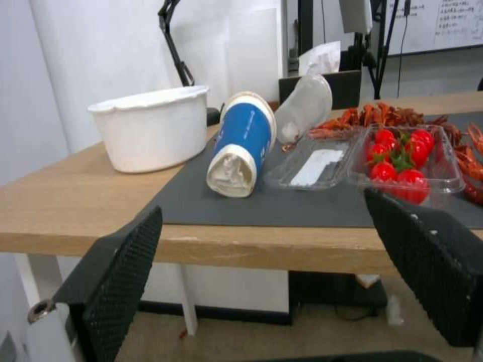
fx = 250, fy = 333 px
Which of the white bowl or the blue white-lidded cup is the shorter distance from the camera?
The blue white-lidded cup.

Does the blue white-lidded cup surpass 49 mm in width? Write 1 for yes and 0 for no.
1

